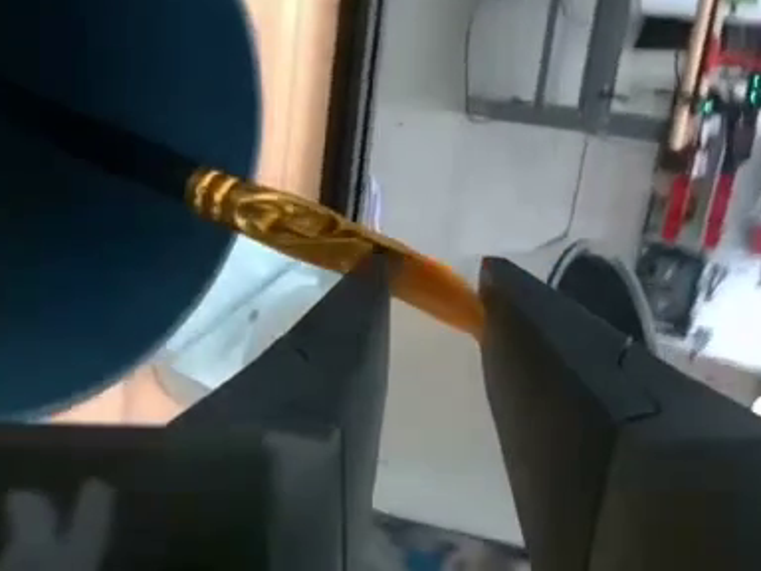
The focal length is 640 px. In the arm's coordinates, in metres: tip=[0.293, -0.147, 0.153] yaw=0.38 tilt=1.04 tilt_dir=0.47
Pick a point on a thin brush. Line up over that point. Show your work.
Thin brush: pixel (274, 219)
Spot straight below the gripper: (217, 270)
Gap right in the picture ≈ -0.011 m, ignoring height (the point only appears right of the landing spot because of the viewpoint)
Gap up in the picture ≈ 0.017 m
Picture right, in the arm's axes = (cos(yaw), sin(yaw)) = (cos(0.38), sin(0.38)) = (0.929, 0.371)
Picture up, in the arm's axes = (-sin(yaw), cos(yaw)) = (-0.371, 0.929)
Move = gap right · picture right + gap up · picture up = -0.011 · (0.929, 0.371) + 0.017 · (-0.371, 0.929) = (-0.017, 0.012) m
New position = tip + move = (0.293, -0.147) + (-0.017, 0.012) = (0.276, -0.135) m
Length of the move = √((-0.017)² + 0.012²) = 0.021 m
Already lined up (within 0.02 m)? 0.021 ≥ 0.02, so no
